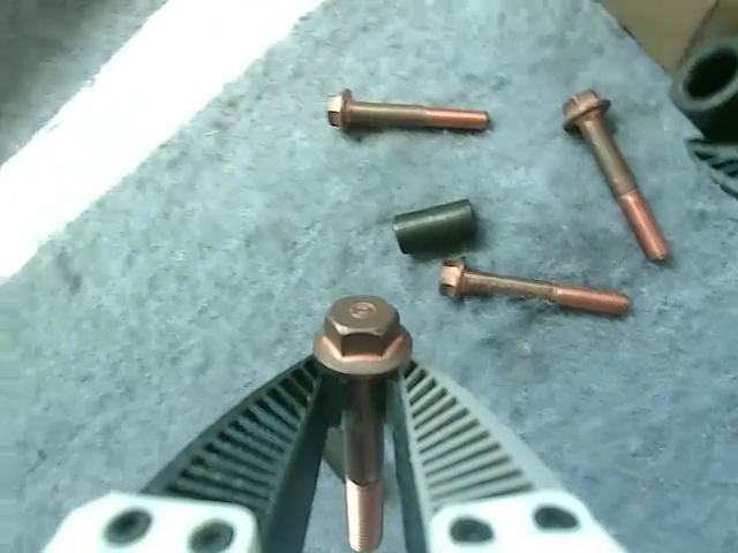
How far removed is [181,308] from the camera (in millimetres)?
266

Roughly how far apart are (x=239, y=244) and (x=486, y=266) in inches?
4.82

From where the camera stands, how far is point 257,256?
0.850 ft

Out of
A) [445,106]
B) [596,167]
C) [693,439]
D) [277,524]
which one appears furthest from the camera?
[445,106]

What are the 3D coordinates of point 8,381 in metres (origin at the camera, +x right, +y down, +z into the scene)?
(-0.199, 0.059, 0.288)

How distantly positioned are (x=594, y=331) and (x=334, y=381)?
137mm

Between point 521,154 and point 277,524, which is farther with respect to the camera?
point 521,154

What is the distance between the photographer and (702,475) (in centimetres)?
19.5

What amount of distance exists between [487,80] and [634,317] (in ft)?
0.41

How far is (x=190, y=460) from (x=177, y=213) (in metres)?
0.21

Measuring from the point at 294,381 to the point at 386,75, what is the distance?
0.19 metres

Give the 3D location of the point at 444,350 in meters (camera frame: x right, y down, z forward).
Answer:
(0.033, 0.034, 0.228)

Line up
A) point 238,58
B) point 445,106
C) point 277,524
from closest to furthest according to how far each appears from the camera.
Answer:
1. point 277,524
2. point 445,106
3. point 238,58

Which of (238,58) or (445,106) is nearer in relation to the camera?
(445,106)

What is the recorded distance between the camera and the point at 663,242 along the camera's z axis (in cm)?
20.8

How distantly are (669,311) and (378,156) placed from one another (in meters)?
0.14

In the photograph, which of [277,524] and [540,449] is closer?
[277,524]

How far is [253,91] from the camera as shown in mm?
274

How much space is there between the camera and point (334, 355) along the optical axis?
0.389ft

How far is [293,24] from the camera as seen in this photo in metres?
0.27

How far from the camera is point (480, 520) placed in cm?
7.4

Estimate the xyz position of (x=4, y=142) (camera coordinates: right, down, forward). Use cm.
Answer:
(-22.2, -8.1, 31.7)

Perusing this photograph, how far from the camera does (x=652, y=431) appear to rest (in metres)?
0.20
